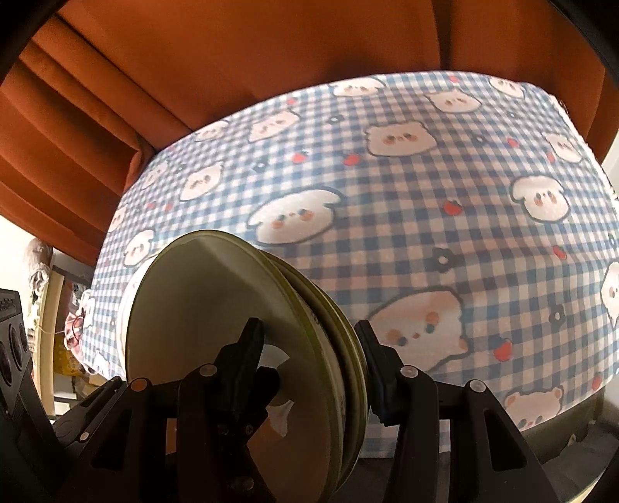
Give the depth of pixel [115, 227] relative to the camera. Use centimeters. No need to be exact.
47

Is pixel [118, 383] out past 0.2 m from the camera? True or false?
false

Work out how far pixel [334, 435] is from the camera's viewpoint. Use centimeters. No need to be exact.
6

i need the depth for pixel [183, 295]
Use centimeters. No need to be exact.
12

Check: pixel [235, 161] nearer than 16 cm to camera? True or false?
false

